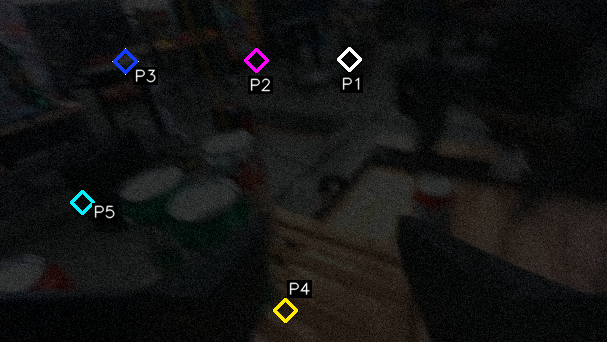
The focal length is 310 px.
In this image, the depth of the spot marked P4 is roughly 0.28 meters.
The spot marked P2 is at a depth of 5.67 meters.
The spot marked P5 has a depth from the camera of 2.05 meters.
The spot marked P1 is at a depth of 4.50 meters.
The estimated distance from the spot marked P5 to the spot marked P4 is 2.31 meters.
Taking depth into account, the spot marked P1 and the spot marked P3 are 2.92 meters apart.
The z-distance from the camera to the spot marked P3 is 2.86 meters.
